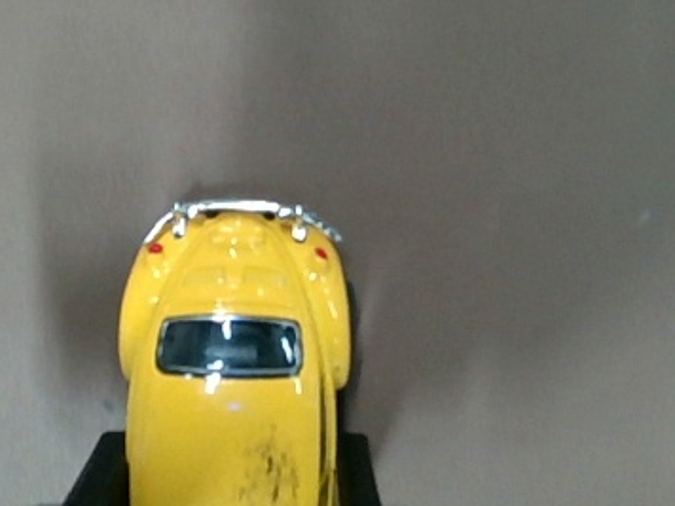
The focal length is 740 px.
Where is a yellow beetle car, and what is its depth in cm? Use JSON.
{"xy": [236, 323], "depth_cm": 13.2}
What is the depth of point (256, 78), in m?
0.156
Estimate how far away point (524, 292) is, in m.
0.161
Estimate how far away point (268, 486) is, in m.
0.132
